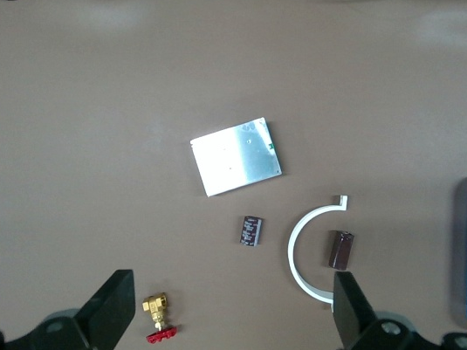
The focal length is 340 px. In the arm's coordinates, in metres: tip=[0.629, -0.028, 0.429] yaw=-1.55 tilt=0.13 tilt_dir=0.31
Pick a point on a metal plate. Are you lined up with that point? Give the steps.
Metal plate: at (236, 157)
Going straight down, the gripper lands at: (259, 206)
Gap right in the picture ≈ -0.036 m
Gap up in the picture ≈ 0.086 m
Picture right, in the arm's axes = (cos(yaw), sin(yaw)) = (cos(-1.55), sin(-1.55)) = (0.021, -1.000)
Picture up, in the arm's axes = (-sin(yaw), cos(yaw)) = (1.000, 0.021)
Move = gap right × picture right + gap up × picture up = -0.036 × (0.021, -1.000) + 0.086 × (1.000, 0.021) = (0.085, 0.038) m
New position = tip + move = (0.629, -0.028) + (0.085, 0.038) = (0.714, 0.010) m
Length of the move = √(0.085² + 0.038²) = 0.093 m
Lined up (within 0.02 m)? 0.093 ≥ 0.02, so no
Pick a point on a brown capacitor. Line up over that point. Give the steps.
Brown capacitor: at (342, 245)
Going straight down, the gripper lands at: (259, 206)
Gap right in the picture ≈ 0.138 m
Gap up in the picture ≈ -0.066 m
Picture right, in the arm's axes = (cos(yaw), sin(yaw)) = (cos(-1.55), sin(-1.55)) = (0.021, -1.000)
Picture up, in the arm's axes = (-sin(yaw), cos(yaw)) = (1.000, 0.021)
Move = gap right × picture right + gap up × picture up = 0.138 × (0.021, -1.000) + (-0.066) × (1.000, 0.021) = (-0.063, -0.139) m
New position = tip + move = (0.629, -0.028) + (-0.063, -0.139) = (0.566, -0.167) m
Length of the move = √((-0.063)² + (-0.139)²) = 0.153 m
Already lined up (within 0.02 m)? 0.153 ≥ 0.02, so no
